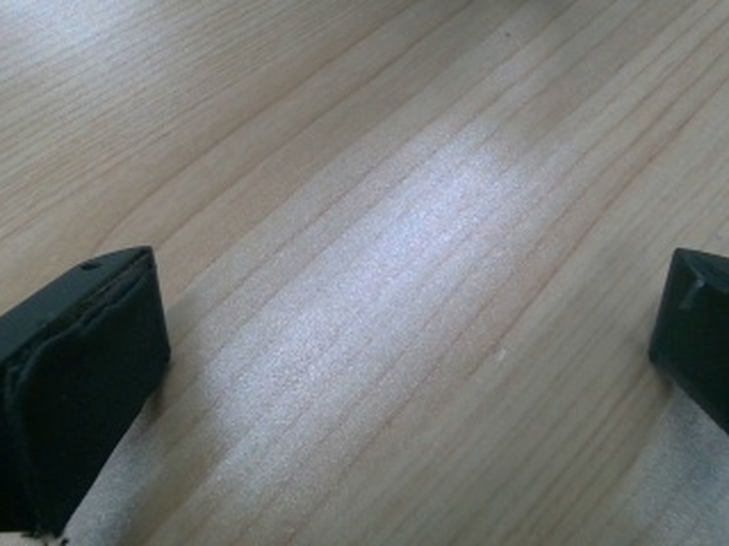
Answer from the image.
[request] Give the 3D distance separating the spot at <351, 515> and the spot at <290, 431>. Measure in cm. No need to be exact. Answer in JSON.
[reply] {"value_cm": 2}
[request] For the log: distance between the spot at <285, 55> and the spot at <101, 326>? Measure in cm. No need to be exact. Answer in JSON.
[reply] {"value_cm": 9}
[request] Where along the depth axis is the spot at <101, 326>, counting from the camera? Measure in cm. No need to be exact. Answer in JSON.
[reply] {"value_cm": 7}
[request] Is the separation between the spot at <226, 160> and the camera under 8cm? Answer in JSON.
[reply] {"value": false}
